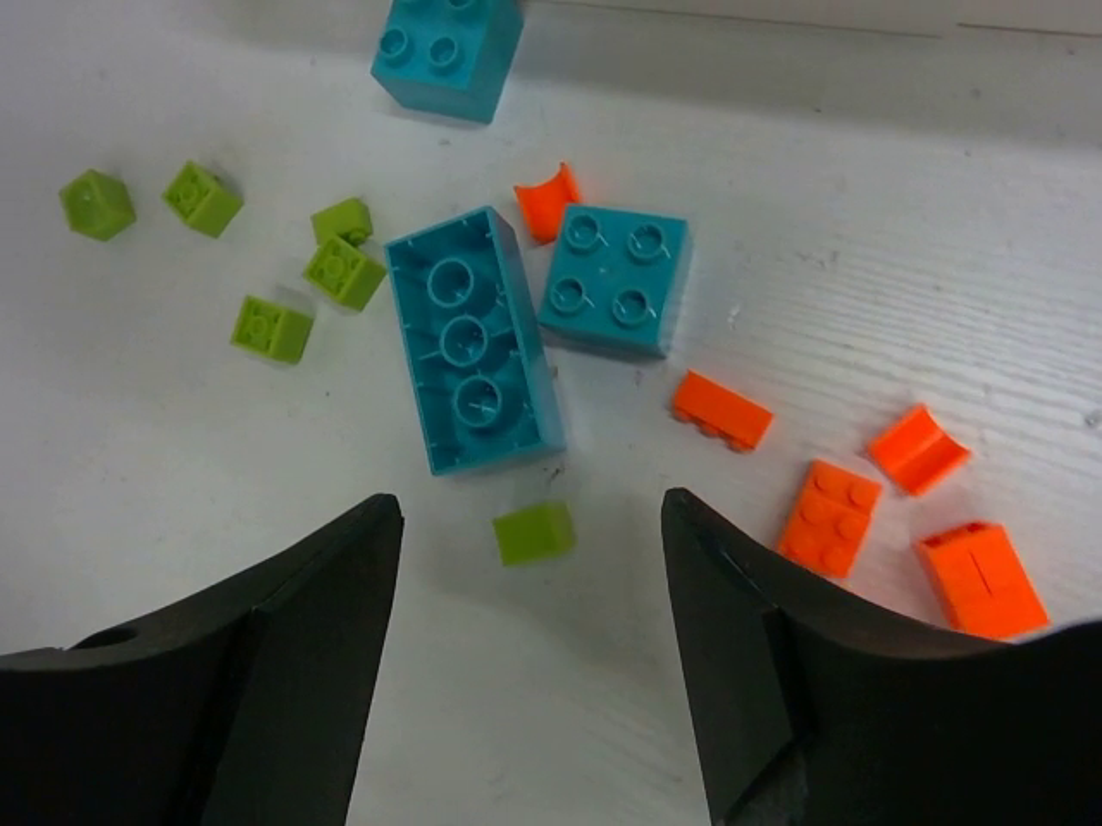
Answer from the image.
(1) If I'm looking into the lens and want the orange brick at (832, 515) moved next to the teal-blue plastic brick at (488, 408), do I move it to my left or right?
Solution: right
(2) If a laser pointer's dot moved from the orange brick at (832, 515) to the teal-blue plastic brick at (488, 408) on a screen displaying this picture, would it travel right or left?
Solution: left
